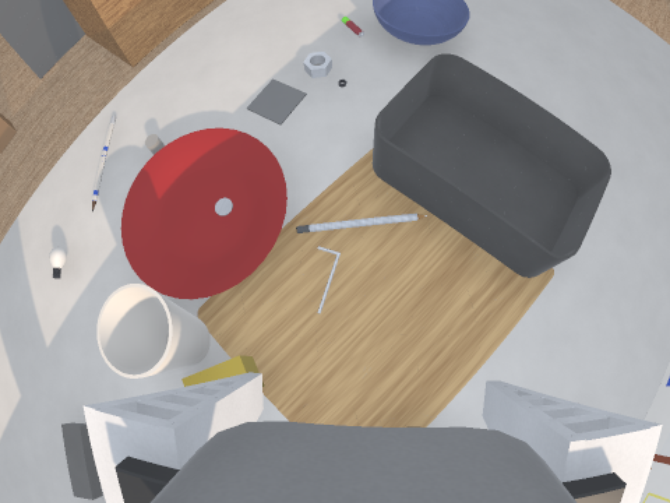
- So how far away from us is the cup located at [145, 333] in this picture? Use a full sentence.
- From where the picture was taken, the cup located at [145, 333] is about 13.7 inches away.
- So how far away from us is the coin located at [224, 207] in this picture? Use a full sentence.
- From where the picture was taken, the coin located at [224, 207] is about 16.5 inches away.
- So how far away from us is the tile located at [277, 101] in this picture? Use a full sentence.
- From where the picture was taken, the tile located at [277, 101] is about 18.1 inches away.
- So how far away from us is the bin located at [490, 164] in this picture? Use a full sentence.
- From where the picture was taken, the bin located at [490, 164] is about 16.4 inches away.
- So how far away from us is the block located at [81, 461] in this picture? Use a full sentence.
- From where the picture was taken, the block located at [81, 461] is about 13.0 inches away.
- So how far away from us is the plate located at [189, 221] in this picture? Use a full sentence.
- From where the picture was taken, the plate located at [189, 221] is about 16.5 inches away.
